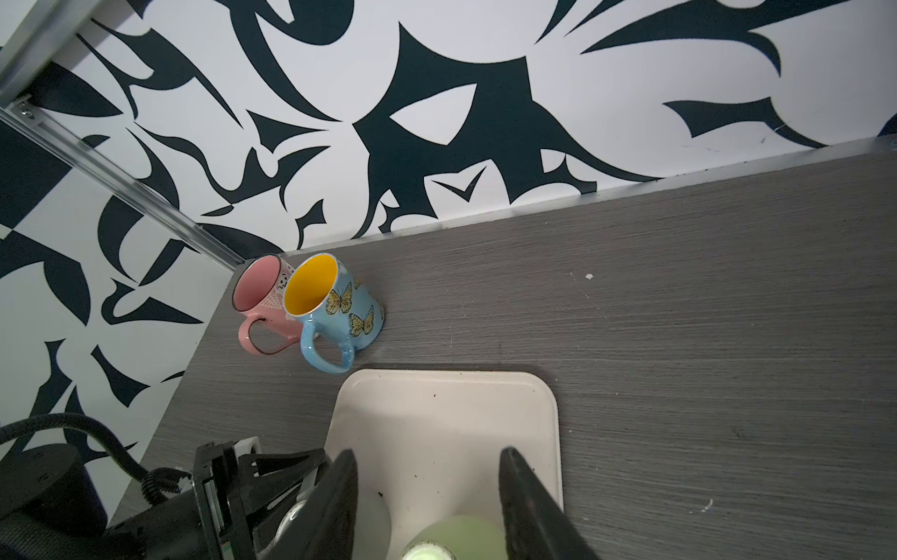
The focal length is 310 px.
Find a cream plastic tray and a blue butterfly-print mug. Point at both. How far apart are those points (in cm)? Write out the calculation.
Cream plastic tray: at (425, 426), depth: about 35.7 cm
Blue butterfly-print mug: at (328, 300), depth: about 36.5 cm
Offset across the image: about 17.5 cm
Depth offset = 36.5 - 35.7 = 0.8 cm
Total distance = sqrt(offset across the image^2 + depth offset^2) = sqrt(17.5^2 + 0.8^2) = 17.5 cm
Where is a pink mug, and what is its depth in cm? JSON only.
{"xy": [250, 288], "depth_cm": 45.2}
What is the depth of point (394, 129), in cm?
42.6
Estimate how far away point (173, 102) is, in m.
0.442
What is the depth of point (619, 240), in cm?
37.3
